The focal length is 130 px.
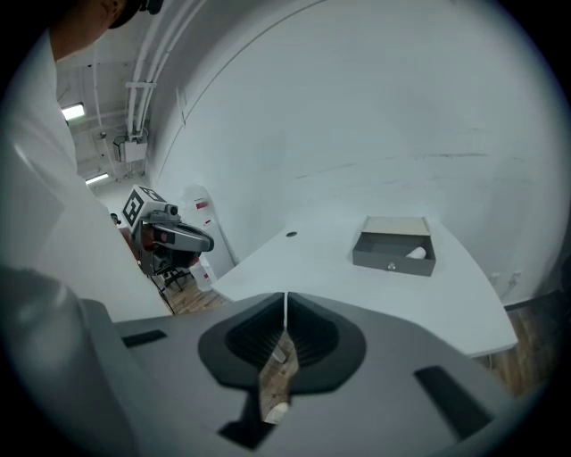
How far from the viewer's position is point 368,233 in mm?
433

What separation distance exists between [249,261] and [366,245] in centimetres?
49.1

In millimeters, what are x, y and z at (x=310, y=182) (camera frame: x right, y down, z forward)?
(134, -239, 699)

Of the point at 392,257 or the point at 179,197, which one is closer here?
the point at 392,257

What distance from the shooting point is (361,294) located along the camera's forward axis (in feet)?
0.950

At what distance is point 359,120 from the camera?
46.2cm

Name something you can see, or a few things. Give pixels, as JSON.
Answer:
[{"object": "box", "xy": [393, 254]}]

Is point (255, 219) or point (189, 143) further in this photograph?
point (189, 143)

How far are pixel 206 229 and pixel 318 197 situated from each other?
3.905 ft

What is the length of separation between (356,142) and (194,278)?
2710 millimetres

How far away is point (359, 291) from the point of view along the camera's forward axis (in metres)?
0.298

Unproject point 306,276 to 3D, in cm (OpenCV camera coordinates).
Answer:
(6.5, 15.7, 41.2)

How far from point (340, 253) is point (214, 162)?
1.219 metres

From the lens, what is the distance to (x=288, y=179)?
0.763 metres

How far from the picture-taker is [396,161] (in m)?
0.451

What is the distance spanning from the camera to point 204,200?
4.283ft

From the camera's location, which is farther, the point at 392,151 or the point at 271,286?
the point at 392,151

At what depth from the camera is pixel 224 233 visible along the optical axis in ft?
4.619
